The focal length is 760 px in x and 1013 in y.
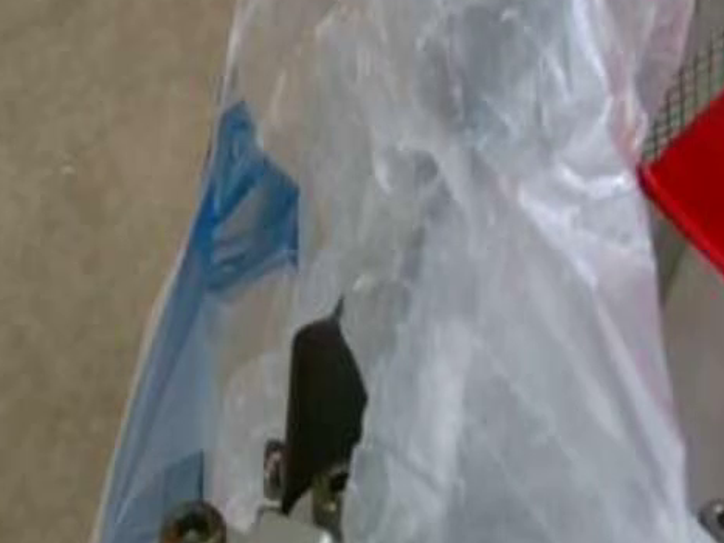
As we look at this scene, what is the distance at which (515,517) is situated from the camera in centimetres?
8.5

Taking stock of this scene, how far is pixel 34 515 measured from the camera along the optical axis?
40.1 centimetres

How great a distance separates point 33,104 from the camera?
1.697 ft

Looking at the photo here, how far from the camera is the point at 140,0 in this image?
57.3cm

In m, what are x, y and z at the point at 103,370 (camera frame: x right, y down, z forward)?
(-0.152, 0.043, 0.443)

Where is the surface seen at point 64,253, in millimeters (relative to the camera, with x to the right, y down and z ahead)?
(-186, -9, 472)

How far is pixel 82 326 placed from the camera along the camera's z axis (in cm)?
45.3

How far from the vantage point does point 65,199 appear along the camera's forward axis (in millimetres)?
489

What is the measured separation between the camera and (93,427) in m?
0.427

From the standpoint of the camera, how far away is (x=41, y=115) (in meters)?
0.514

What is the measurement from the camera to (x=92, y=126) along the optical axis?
1.695 ft
